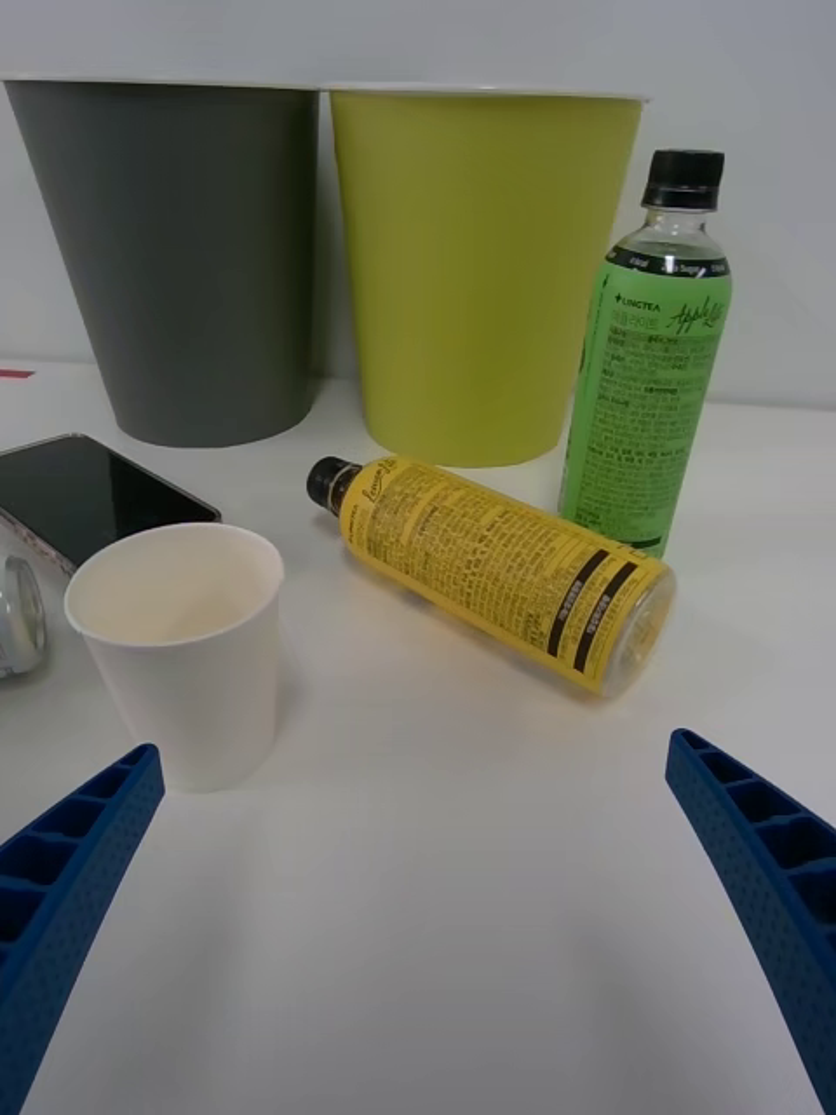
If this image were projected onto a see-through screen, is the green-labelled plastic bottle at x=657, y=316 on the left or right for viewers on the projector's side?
right
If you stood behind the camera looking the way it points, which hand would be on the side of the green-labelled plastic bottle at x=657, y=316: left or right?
right
